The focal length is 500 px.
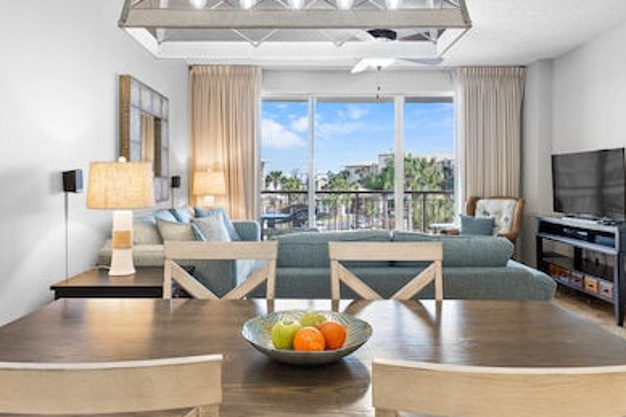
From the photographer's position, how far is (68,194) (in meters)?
3.03

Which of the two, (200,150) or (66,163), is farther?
(200,150)

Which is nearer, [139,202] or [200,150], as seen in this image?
[139,202]

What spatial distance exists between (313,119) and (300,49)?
3618 millimetres

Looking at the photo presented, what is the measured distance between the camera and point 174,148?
543 centimetres

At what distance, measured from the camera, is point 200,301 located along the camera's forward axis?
1.84m

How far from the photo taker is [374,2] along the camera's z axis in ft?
5.43

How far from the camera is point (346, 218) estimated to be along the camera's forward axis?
272 inches

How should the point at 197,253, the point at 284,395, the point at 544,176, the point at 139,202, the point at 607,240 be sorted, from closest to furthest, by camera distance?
the point at 284,395 → the point at 197,253 → the point at 139,202 → the point at 607,240 → the point at 544,176

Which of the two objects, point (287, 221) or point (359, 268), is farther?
point (287, 221)

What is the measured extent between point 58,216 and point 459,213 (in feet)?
16.2

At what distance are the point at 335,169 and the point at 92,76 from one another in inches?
153

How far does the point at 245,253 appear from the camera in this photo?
1979 mm

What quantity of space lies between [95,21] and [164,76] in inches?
67.6

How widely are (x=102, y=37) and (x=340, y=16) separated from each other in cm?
257

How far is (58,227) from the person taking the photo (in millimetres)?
2902

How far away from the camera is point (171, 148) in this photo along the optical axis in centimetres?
527

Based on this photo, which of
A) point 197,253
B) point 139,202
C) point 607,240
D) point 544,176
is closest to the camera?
point 197,253

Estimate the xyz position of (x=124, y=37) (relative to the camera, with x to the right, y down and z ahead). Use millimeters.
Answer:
(-1496, -1358, 3893)

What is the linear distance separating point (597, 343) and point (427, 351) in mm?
480

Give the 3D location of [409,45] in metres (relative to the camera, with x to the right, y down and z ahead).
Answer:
(0.72, -1.21, 3.66)

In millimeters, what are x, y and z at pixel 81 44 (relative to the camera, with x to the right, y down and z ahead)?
(-1481, -1051, 3133)

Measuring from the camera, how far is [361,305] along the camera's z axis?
1.81 m
